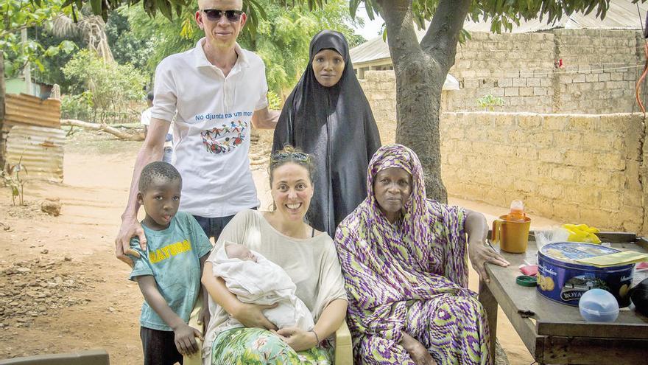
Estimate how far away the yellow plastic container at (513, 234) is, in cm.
279.7
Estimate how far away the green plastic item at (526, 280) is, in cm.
234.0
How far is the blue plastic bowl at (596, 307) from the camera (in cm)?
191.2
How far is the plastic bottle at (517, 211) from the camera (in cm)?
278.5
